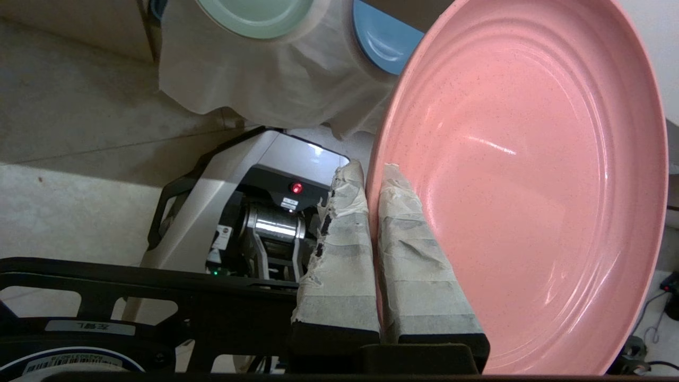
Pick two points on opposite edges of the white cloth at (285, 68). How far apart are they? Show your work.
Physical size ≈ 40.5 cm
Edges: (159, 68), (378, 68)
Apparent size = 378 − 159 = 219 px
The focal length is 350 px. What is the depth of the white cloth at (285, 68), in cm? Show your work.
Distance from the camera = focal length × physical size ÷ apparent size = 350 × 40.5 ÷ 219 = 64.7 cm
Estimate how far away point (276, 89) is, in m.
0.670
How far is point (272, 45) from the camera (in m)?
0.562
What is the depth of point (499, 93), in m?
0.165
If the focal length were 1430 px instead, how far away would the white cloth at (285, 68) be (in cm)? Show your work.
Distance from the camera = focal length × physical size ÷ apparent size = 1430 × 40.5 ÷ 219 = 264.5 cm
